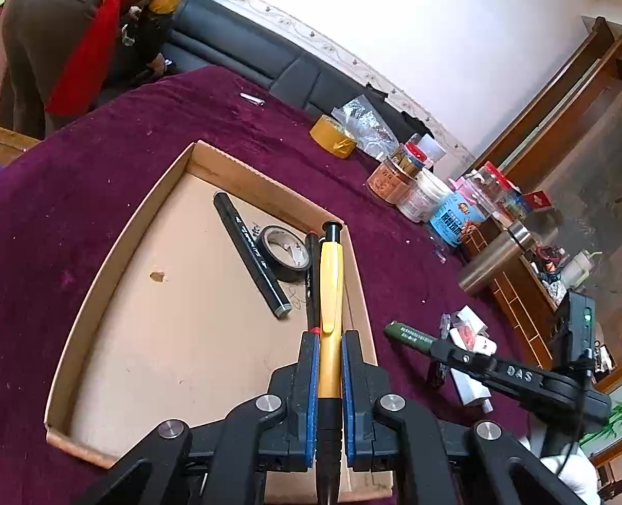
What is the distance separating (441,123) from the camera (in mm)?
1769

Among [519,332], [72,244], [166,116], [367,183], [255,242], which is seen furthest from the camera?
[519,332]

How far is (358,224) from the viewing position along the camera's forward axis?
500mm

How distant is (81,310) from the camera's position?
12.8 centimetres

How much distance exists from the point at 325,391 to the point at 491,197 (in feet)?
2.22

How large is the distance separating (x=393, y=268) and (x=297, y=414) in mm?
416

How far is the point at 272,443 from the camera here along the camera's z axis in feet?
0.21

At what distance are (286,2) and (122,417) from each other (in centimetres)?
185.1

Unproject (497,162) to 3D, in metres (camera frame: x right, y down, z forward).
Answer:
(1.129, -0.562, 1.628)

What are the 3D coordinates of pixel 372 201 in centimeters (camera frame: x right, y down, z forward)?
(12.3, -10.3, 62.0)

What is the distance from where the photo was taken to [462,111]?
1710 millimetres

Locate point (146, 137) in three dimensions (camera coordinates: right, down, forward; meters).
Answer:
(-0.189, -0.131, 0.309)

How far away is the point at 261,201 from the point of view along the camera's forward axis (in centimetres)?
35.2

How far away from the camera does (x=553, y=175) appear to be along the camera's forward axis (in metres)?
1.40

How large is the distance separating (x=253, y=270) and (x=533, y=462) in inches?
9.70

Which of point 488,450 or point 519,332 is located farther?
point 519,332

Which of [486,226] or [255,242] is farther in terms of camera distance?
[486,226]

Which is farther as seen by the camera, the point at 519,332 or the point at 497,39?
the point at 497,39

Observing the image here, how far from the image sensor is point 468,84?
1585 millimetres

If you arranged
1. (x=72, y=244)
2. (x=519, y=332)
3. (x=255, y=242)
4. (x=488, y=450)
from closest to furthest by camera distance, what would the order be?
(x=488, y=450) < (x=72, y=244) < (x=255, y=242) < (x=519, y=332)

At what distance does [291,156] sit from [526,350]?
44.39 inches

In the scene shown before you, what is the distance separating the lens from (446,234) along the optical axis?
0.67 meters

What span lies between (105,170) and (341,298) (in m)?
0.25
